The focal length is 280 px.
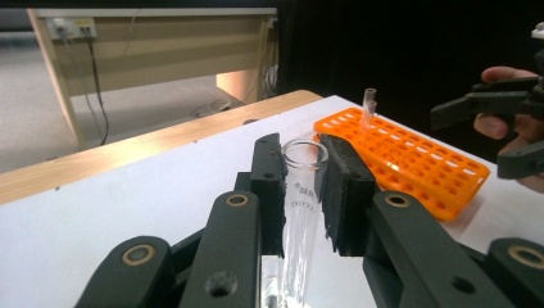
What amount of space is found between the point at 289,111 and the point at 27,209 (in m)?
0.466

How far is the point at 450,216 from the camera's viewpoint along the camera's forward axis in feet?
1.148

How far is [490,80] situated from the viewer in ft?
0.970

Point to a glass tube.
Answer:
(302, 212)

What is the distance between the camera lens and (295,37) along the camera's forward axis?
57.47 inches

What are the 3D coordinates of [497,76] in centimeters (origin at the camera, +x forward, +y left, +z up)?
(29.2, -23.8, 8.2)

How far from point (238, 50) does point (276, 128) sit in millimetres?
1413

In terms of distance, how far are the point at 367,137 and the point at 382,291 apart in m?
0.400

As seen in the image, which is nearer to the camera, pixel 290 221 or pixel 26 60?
pixel 290 221

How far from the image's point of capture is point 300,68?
1.540 meters

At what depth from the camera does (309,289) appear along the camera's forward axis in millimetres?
276

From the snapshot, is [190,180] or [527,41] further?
[527,41]

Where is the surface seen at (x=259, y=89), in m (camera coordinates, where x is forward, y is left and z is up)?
(1.978, 0.087, 0.460)

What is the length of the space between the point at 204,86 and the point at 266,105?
1.912 meters

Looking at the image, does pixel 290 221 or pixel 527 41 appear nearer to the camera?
pixel 290 221

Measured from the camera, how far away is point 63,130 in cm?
169.1

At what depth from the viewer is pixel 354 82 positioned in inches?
53.35

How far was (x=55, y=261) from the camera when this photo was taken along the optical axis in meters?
0.274
